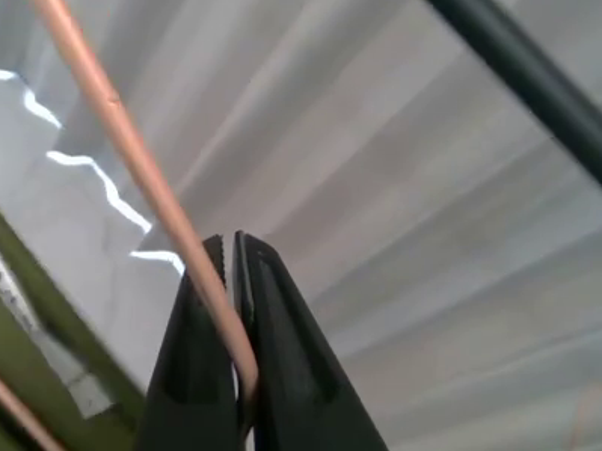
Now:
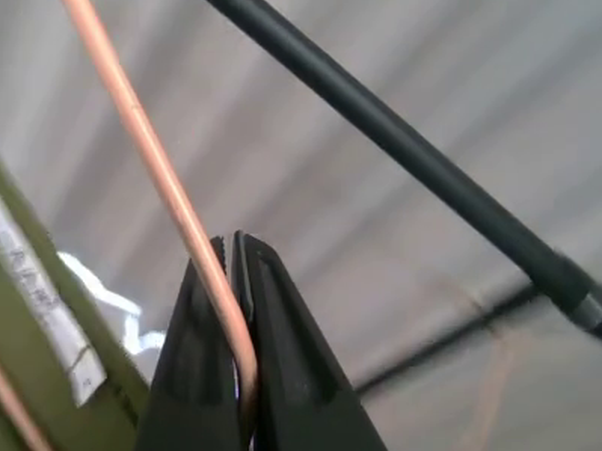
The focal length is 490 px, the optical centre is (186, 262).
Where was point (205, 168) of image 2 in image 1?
[339, 188]
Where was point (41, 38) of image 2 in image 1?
[193, 32]
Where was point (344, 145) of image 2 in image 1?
[508, 189]
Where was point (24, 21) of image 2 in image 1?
[179, 14]
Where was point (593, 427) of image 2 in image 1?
out of view
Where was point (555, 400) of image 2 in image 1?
out of view
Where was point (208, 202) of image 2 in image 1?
[334, 225]
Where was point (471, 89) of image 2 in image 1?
out of view
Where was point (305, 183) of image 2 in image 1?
[450, 223]
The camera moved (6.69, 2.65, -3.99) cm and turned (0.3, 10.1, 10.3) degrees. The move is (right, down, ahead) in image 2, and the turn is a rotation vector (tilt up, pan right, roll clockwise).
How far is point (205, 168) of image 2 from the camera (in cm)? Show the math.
Same point in image 1: (339, 188)
Lens distortion: small
Without the rotation = (339, 188) rotated by (-0.3, -10.1, -10.3) degrees = (234, 176)
Parallax in x = 234 - 205 = 29 px
Pixels from centre = 234 - 186 = 48 px
Depth = (focal length * move right - pixels from centre * move ahead) / parallax = (490 * 6.69 - 48 * (-3.99)) / 29 = (3278.1 - (-191.52)) / 29 = 3469.62 / 29 = 119.6 cm
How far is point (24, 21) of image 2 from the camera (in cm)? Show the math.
Same point in image 1: (179, 14)
Lens distortion: small
Without the rotation = (179, 14) rotated by (-0.3, -10.1, -10.3) degrees = (47, 24)
Parallax in x = 47 - 24 = 23 px
Pixels from centre = 47 - 186 = -139 px
Depth = (focal length * move right - pixels from centre * move ahead) / parallax = (490 * 6.69 - (-139) * (-3.99)) / 23 = (3278.1 - 554.61) / 23 = 2723.49 / 23 = 118.4 cm
